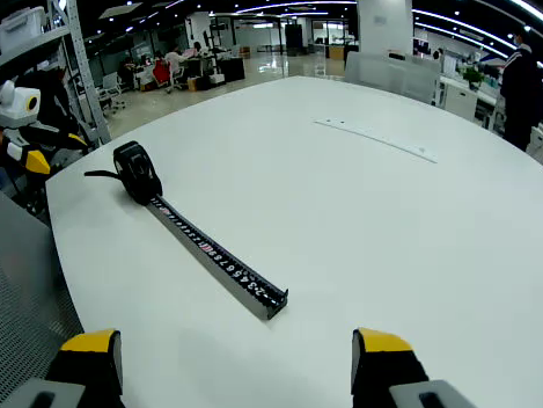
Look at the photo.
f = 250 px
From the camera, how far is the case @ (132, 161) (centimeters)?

29.7 cm

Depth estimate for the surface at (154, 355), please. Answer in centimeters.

16.2 cm

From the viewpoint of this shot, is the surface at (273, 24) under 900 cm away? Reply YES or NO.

YES

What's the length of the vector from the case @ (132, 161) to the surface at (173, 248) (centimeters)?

14.2 cm

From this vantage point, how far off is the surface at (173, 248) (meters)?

0.261 m

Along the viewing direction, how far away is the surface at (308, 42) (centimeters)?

540.2 cm

